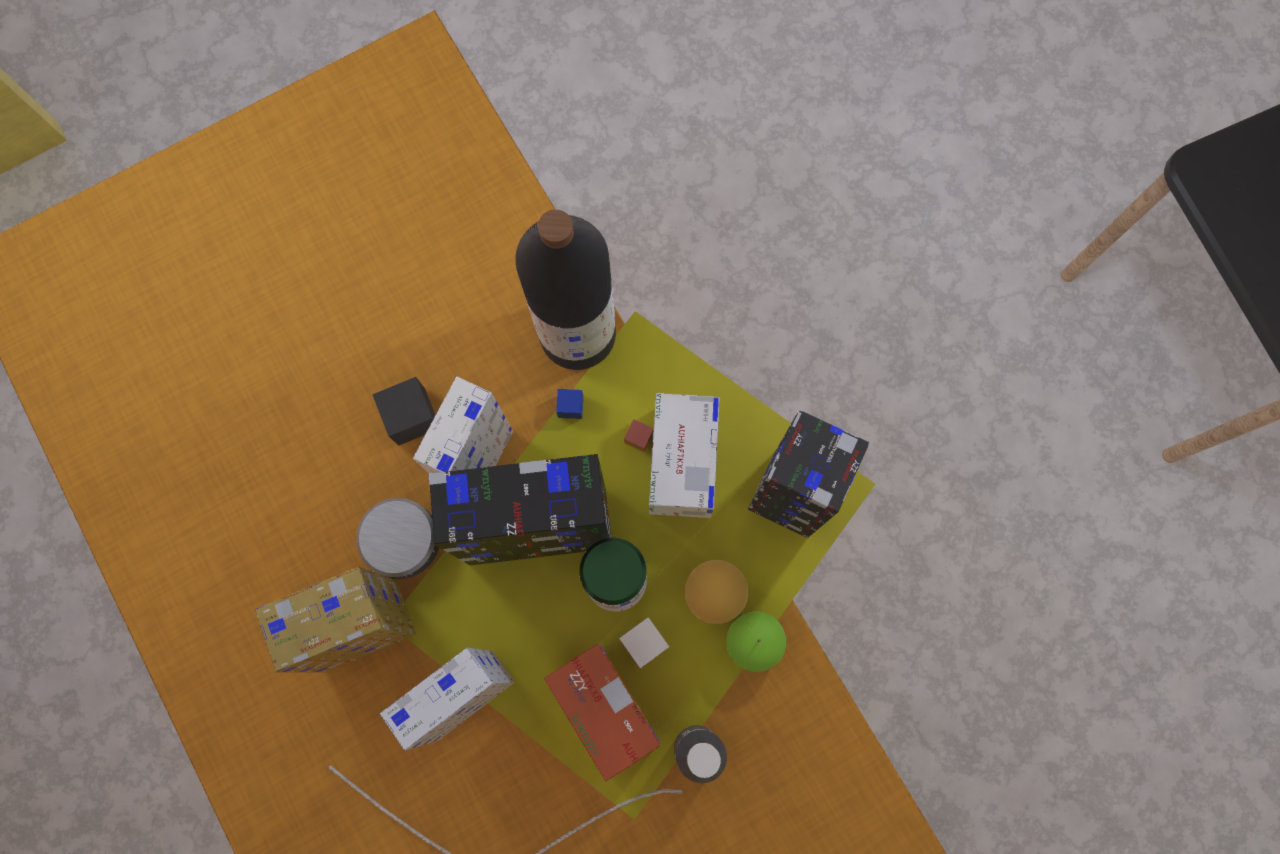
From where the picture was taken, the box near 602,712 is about 110 cm away.
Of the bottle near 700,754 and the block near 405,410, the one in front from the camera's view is the bottle.
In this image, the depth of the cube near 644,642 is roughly 115 cm.
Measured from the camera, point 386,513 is 119 cm away.
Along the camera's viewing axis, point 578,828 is 115 cm out.
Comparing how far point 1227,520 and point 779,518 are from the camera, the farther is point 1227,520.
